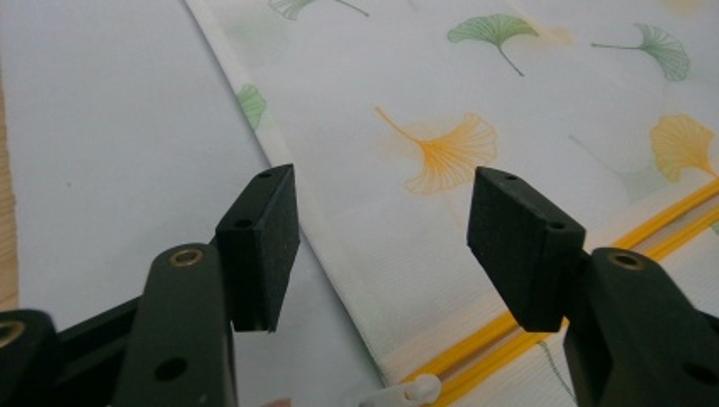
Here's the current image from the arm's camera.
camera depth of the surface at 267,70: 19 centimeters.
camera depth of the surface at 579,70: 22 centimeters.
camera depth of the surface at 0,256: 13 centimeters.
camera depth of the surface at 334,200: 15 centimeters.
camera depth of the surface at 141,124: 16 centimeters.
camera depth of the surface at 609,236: 16 centimeters.
